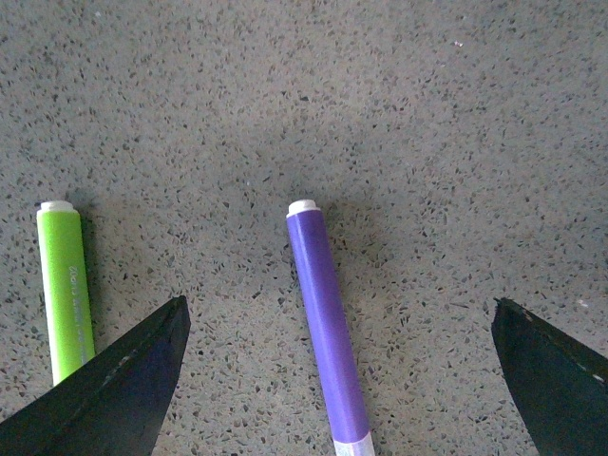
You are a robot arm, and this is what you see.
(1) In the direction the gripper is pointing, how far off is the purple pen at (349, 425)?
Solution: around 1.1 centimeters
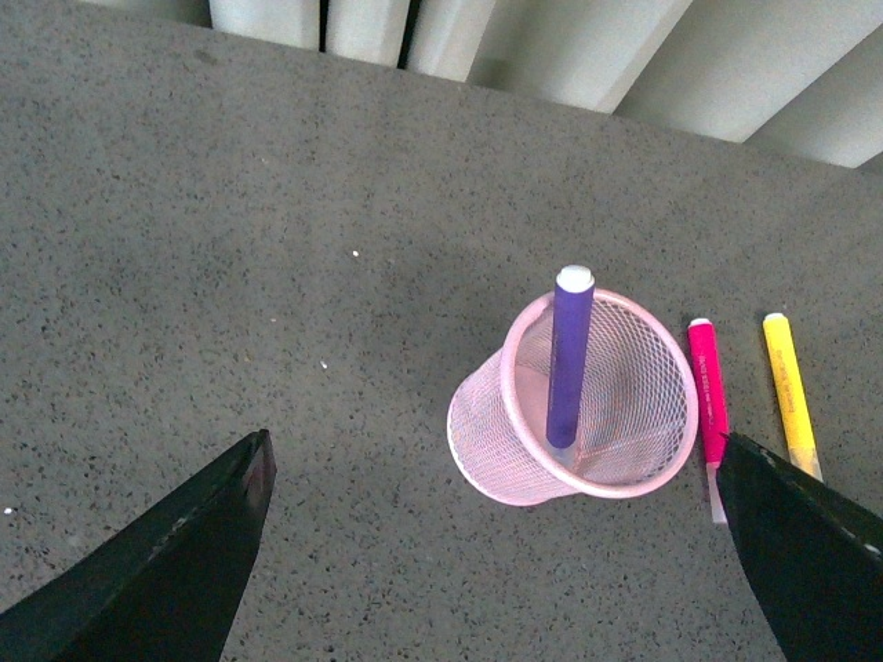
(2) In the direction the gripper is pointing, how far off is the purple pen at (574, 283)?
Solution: around 11.6 centimeters
